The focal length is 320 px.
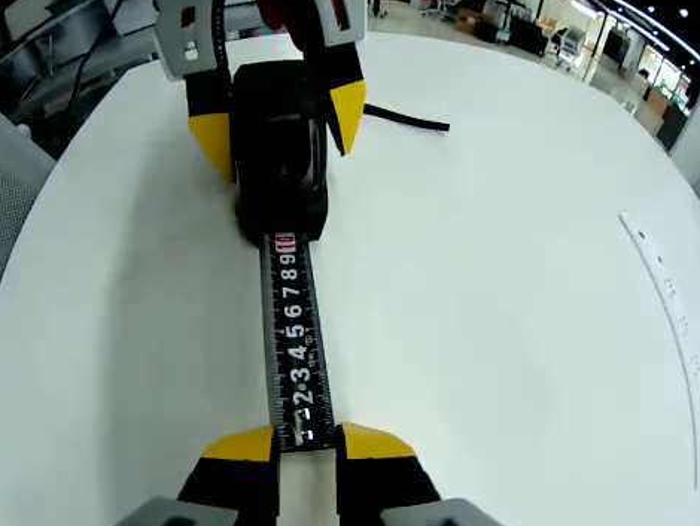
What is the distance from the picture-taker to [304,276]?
0.496ft

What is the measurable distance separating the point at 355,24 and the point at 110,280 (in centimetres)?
20.5

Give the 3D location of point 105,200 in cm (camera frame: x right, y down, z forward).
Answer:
(-19.0, -5.3, 19.0)

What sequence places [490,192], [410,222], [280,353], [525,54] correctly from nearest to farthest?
1. [280,353]
2. [410,222]
3. [490,192]
4. [525,54]

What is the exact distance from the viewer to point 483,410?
133 millimetres

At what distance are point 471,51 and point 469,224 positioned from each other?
1.552 ft

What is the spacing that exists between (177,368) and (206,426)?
33 millimetres

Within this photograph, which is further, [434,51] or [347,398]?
[434,51]

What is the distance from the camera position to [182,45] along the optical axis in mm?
103

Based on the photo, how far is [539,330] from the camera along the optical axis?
0.525ft

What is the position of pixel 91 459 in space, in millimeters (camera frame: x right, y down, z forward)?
(-127, 99, 94)

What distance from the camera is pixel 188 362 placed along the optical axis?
133 millimetres

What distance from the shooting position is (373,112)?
26.4 centimetres

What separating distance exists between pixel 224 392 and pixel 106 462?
0.255 feet

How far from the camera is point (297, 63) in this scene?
0.484ft

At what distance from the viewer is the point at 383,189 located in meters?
0.209

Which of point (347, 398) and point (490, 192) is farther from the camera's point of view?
point (490, 192)

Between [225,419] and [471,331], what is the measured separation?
0.130 m

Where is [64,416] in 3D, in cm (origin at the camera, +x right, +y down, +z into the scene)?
(-15.3, 8.3, 10.3)

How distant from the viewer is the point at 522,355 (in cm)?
15.1

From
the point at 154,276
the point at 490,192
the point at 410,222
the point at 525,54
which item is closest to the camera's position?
the point at 154,276

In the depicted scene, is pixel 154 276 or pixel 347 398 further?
pixel 154 276

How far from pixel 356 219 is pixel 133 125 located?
26.5 centimetres
